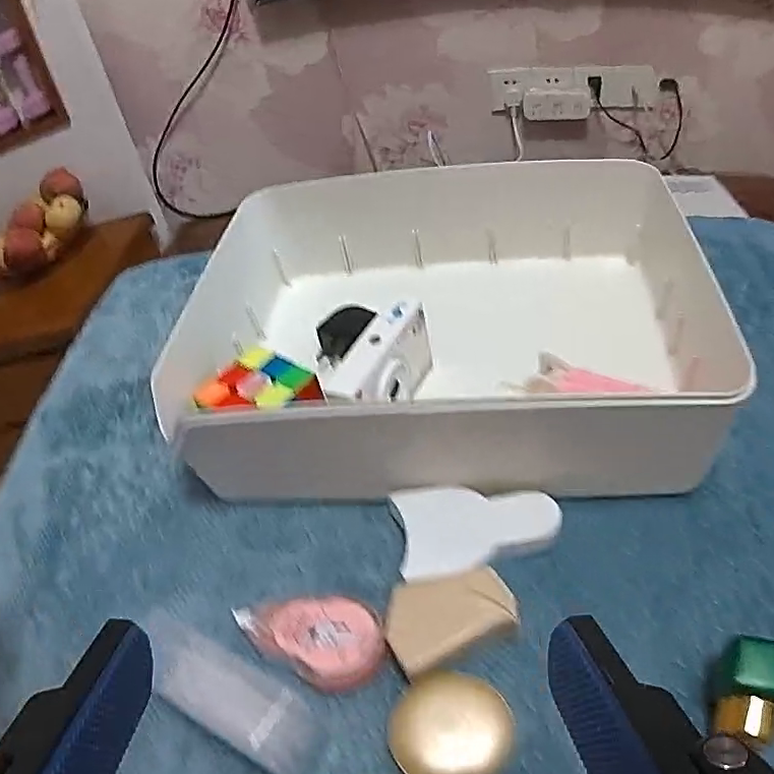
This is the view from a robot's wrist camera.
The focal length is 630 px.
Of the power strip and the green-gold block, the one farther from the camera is the power strip.
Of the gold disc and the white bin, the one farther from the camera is the white bin.
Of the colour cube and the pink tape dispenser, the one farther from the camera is the colour cube.
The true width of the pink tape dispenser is 4.2 centimetres.
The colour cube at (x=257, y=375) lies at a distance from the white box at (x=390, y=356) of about 7.6 centimetres.
